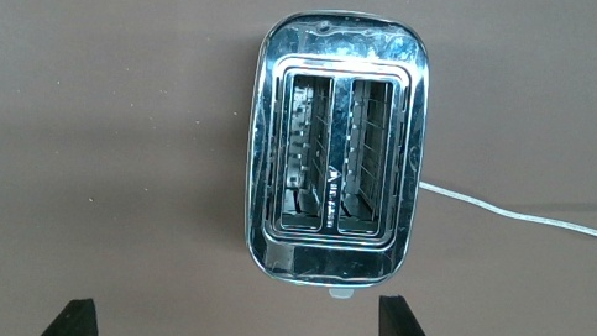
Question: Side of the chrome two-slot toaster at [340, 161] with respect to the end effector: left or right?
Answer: right

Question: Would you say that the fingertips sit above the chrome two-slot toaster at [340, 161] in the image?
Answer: no

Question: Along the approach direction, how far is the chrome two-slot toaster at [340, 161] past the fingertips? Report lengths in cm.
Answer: 26.8 cm

